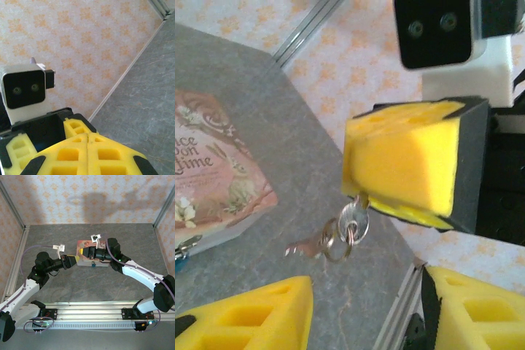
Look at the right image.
> What's the depth to the grey table at pixel <301, 146>, in cm? Round it. Number only.
66
> Hey, which is nearer the camera, the spot at pixel <227, 85> or the tin at pixel <191, 167>?
tin at pixel <191, 167>
> depth of the spot at pixel <326, 332>
Use cm. Round it. Number only.
40
